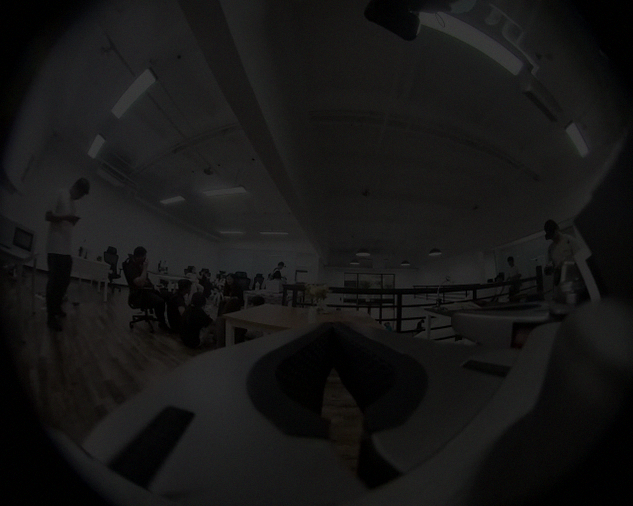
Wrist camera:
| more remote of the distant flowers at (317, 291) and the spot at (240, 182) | spot at (240, 182) |
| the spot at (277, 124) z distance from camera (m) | 1.05 |
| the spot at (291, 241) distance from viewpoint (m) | 6.40 |
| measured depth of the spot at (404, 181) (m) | 3.36 |
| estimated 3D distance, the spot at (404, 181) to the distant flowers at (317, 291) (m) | 3.66 |
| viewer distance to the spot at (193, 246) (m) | 5.25 |
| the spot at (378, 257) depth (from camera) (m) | 6.68 |
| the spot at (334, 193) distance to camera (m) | 4.21 |
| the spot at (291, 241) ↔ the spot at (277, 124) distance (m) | 5.49 |
